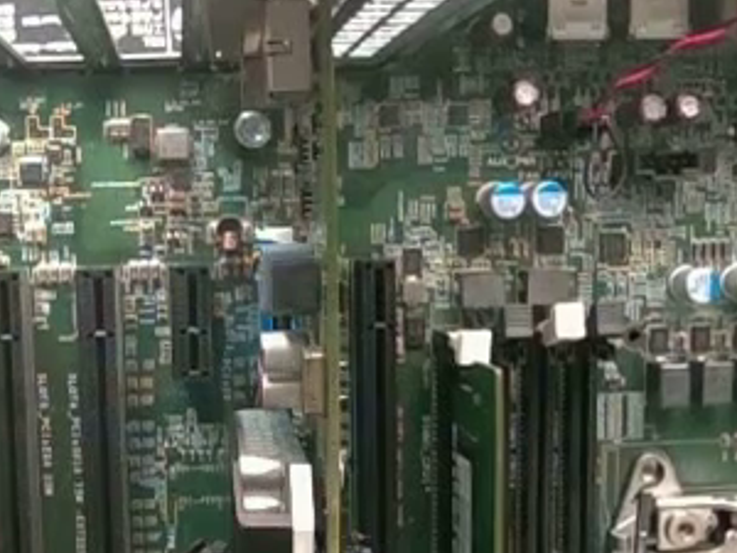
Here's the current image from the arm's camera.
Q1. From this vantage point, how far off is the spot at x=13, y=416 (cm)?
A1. around 21 cm

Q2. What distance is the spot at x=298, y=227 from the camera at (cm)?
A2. around 22 cm

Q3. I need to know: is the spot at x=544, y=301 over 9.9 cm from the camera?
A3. yep

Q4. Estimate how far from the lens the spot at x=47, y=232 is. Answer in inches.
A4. around 8 in

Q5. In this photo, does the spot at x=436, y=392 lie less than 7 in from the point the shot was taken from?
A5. nope

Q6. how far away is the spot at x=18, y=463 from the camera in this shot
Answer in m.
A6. around 0.21 m

